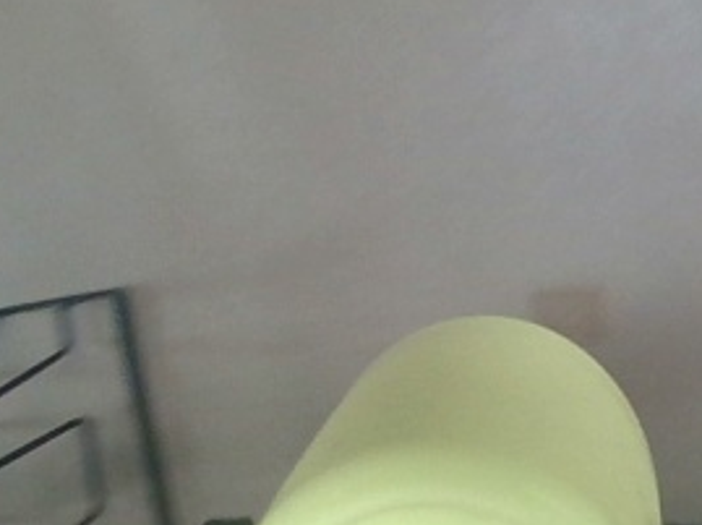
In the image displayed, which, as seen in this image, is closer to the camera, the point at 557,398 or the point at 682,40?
the point at 557,398

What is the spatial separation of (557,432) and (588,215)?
280mm

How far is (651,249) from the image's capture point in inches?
15.98

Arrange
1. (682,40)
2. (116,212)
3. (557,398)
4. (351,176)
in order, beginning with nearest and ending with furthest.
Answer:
(557,398)
(682,40)
(351,176)
(116,212)

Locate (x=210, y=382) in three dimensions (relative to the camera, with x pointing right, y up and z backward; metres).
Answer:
(-0.059, -0.052, -0.462)

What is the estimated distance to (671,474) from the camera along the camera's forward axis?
41.3 cm

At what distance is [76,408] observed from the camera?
18.89 inches

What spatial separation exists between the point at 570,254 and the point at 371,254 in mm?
85

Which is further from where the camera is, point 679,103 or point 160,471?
point 160,471

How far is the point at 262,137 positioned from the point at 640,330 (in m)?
0.181

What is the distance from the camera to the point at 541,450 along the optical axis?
135 millimetres

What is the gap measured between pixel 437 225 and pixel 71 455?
0.195 metres

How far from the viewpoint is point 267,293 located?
452 millimetres

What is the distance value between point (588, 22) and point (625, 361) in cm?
14.2

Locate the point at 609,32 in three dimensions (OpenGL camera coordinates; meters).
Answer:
(0.106, 0.095, -0.402)

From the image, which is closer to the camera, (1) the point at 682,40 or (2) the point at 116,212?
(1) the point at 682,40

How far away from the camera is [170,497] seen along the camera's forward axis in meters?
0.472

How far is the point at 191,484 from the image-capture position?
0.469 meters

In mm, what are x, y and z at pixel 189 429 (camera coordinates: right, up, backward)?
(-68, -73, -467)

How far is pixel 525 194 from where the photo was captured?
41.7 centimetres

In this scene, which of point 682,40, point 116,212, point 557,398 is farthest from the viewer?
point 116,212

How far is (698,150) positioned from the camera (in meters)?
0.397

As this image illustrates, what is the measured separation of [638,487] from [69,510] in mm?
381
